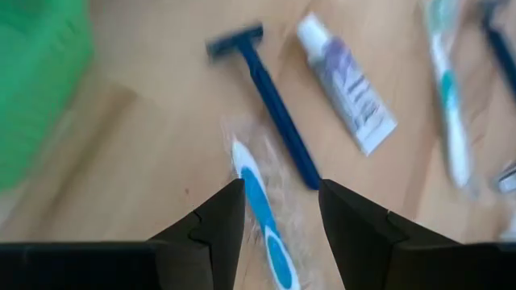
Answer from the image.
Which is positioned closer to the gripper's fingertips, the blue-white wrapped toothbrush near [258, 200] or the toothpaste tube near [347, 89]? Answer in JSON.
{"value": "blue-white wrapped toothbrush"}
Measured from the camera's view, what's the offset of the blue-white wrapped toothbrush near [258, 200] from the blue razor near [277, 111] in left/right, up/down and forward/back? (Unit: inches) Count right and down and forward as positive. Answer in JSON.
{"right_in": -0.5, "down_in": 2.2, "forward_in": -0.2}
